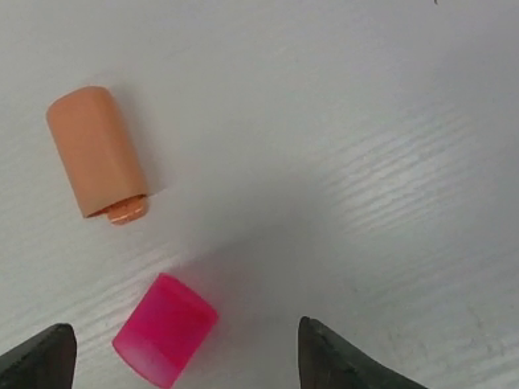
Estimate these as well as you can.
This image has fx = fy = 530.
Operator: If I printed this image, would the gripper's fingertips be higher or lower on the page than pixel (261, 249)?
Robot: Lower
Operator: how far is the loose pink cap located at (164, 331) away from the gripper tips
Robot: 2.6 cm
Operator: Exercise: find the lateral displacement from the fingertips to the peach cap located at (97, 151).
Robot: Left: 2.9 cm
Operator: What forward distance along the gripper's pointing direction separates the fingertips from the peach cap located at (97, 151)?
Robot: 5.5 cm
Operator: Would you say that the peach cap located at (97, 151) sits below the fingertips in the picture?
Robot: No
